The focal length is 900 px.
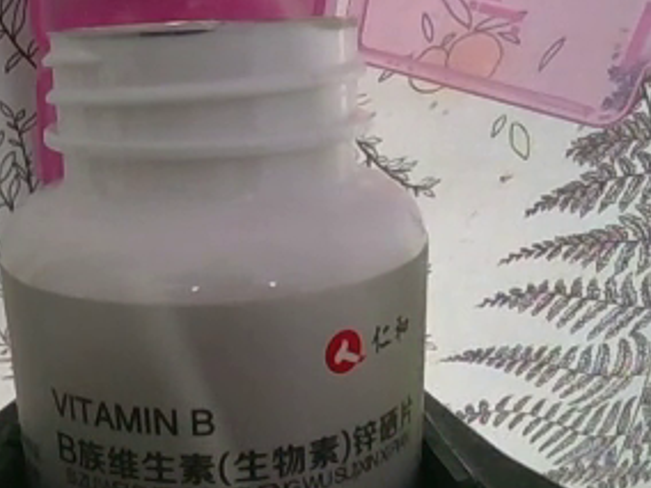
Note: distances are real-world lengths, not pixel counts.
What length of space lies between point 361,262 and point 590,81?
9.2 centimetres

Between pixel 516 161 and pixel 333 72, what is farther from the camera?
pixel 516 161

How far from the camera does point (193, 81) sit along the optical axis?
0.281 feet

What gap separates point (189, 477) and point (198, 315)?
1.8 centimetres

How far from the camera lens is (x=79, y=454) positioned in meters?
0.093

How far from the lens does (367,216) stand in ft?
0.310

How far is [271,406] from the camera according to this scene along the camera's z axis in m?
0.089

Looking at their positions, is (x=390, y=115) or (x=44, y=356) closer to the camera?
(x=44, y=356)

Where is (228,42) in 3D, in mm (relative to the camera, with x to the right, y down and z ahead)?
(-9, -19, 86)

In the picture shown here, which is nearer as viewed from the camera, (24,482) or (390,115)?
(24,482)

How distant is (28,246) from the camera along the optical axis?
3.63 inches

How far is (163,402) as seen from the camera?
0.088 m

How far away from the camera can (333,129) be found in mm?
94

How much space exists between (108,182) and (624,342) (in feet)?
0.529

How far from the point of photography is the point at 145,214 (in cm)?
8.9

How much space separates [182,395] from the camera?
0.087 meters

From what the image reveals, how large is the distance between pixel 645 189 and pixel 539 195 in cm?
2.2

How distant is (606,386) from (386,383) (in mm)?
148

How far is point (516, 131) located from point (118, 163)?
3.87 inches

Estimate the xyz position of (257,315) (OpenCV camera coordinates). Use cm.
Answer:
(-0.7, 0.7, 8.6)

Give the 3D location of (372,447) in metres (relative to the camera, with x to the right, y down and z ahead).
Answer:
(0.005, 0.022, 0.098)
